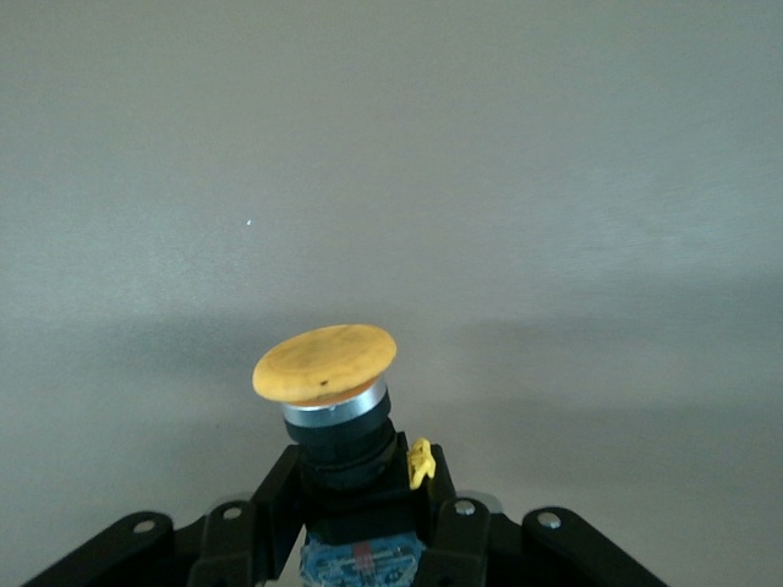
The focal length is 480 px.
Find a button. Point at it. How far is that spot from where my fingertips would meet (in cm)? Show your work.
Where the fingertips would meet: pixel (363, 467), depth ≈ 16.4 cm
Button: pixel (324, 365), depth ≈ 13.0 cm
Forward = object depth - fingertip depth = 13.0 - 16.4 = -3.4 cm
Right of the fingertips ≈ -0.8 cm
Down from the fingertips ≈ -4.1 cm
Distance = sqrt(forward^2 + right^2 + down^2) = sqrt((-3.4)^2 + (-0.8)^2 + (-4.1)^2) = 5.4 cm
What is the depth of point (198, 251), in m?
0.24
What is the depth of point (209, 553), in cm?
9.8
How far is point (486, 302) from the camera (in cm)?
23.2
